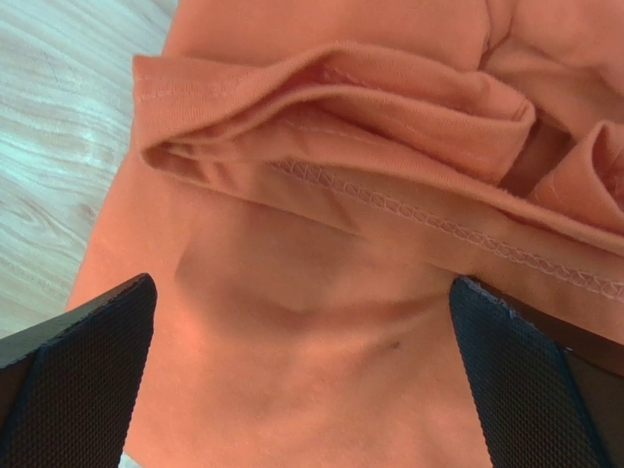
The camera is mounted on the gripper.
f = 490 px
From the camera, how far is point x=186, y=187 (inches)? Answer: Estimated at 6.1 inches.
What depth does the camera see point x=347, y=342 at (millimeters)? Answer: Approximately 152 millimeters.
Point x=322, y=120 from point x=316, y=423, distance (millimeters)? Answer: Close to 97 millimeters.
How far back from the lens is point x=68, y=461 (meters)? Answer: Point x=68, y=461 sits about 0.095 meters away.
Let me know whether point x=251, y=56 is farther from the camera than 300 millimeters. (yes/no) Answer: No
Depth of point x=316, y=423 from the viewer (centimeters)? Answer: Close to 16.1 centimeters.
